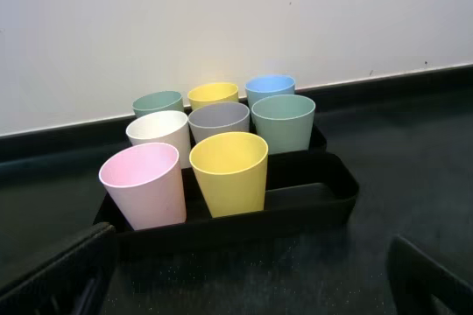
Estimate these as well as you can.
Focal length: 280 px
would 11 inches of forward travel leave the gripper short of the pale pink cup at <158, 210>
Answer yes or no. -> No.
If I wanted my jaws lined up with the pale pink cup at <158, 210>, how far would I slide sideways? (in inches) -> 3.2 to the left
how much do we shift the wrist sideways to center the fingers on the yellow cup at <229, 156>
(in inches) -> 0.8 to the left
left/right distance from the fingertips to the white cup at <160, 127>
(in inches) -> 4.5 to the left
Going 18 inches along the direction the fingers point: short of the yellow cup at <229, 156> still? Answer yes or no. -> No.
